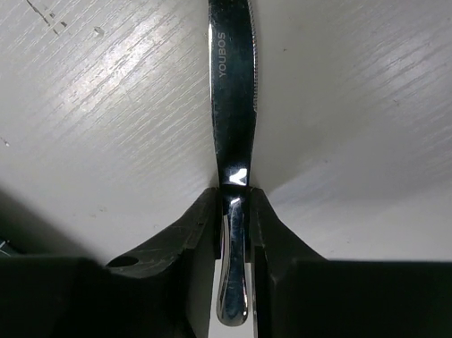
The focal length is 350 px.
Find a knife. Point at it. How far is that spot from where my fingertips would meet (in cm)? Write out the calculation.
Where the fingertips would meet: pixel (234, 197), depth ≈ 14.9 cm
Knife: pixel (231, 24), depth ≈ 10.8 cm
Forward = object depth − fingertip depth = 10.8 − 14.9 = -4.1 cm
Right of the fingertips ≈ 0.1 cm
Down from the fingertips ≈ -5.8 cm
Total distance = √(forward² + right² + down²) = √((-4.1)² + 0.1² + (-5.8)²) = 7.1 cm
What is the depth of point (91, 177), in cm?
14.5
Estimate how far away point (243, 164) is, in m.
0.131
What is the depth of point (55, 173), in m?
0.144
